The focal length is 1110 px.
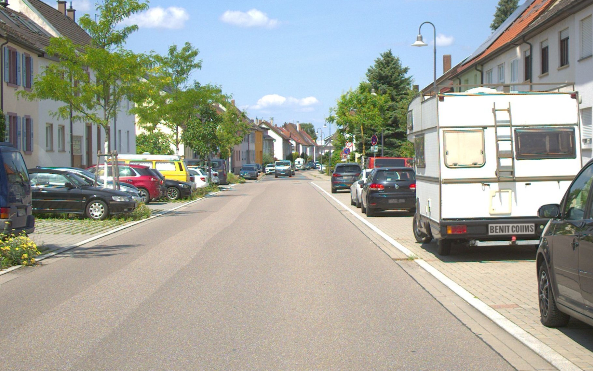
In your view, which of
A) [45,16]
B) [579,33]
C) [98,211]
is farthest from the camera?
[45,16]

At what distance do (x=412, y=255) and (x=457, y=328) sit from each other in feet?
27.4

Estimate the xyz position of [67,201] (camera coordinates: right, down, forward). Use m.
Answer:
(-6.46, 0.45, 31.43)

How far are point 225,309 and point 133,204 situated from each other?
2017cm

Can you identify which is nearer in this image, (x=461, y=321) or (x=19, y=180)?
(x=461, y=321)

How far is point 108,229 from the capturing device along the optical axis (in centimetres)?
2680

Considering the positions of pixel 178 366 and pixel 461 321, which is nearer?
pixel 178 366

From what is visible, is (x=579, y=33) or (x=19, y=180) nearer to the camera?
(x=19, y=180)

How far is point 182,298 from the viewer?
13.0m

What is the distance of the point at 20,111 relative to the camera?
49026mm

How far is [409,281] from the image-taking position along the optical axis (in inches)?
585

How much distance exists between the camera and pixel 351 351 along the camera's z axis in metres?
9.28

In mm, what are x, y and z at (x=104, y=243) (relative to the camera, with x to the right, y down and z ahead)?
(-3866, 1169, 22486)

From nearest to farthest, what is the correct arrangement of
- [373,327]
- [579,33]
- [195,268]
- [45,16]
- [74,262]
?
[373,327] → [195,268] → [74,262] → [579,33] → [45,16]

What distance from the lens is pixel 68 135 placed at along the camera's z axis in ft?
192

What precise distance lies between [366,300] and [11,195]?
8.42 metres

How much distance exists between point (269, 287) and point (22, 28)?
38233 millimetres

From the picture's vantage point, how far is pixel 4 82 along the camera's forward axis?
47150mm

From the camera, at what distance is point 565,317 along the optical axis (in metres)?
9.98

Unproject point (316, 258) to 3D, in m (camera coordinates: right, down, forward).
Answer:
(0.32, 1.19, 18.32)

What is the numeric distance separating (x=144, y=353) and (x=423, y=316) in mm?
3607

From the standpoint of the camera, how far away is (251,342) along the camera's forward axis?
9.69 meters

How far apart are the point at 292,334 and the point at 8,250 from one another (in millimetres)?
8487
